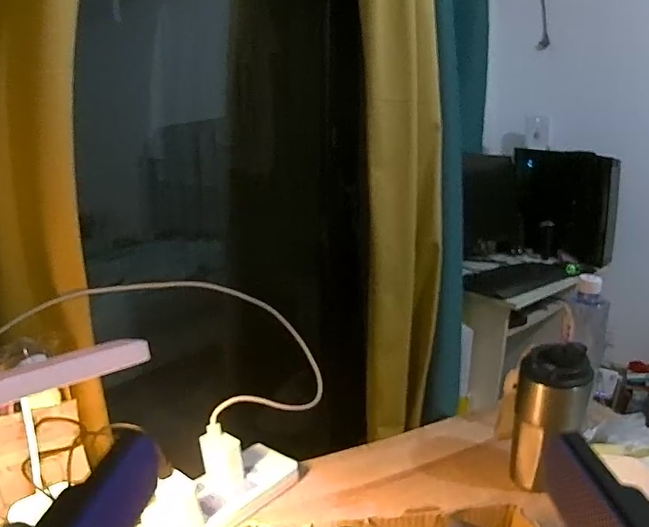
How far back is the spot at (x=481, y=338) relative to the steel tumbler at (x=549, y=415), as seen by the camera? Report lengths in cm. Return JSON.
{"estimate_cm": 84.8}
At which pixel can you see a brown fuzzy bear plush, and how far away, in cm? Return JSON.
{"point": null, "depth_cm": null}
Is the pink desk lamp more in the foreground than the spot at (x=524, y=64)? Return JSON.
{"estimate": true}
